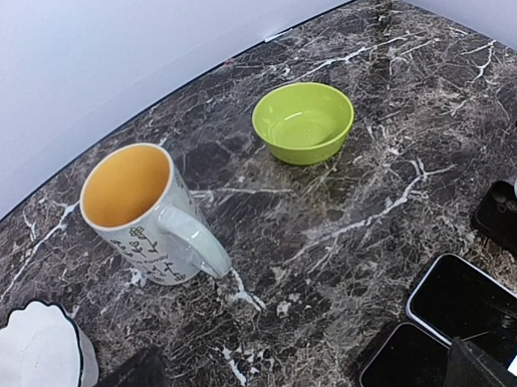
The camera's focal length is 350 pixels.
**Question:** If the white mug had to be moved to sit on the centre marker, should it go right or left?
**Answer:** right

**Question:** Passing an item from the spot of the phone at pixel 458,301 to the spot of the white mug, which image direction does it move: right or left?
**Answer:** left

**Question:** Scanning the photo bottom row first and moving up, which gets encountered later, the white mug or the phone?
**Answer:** the white mug

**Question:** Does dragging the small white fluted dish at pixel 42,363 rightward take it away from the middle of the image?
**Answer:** no

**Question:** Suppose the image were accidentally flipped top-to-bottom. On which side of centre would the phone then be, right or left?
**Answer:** right

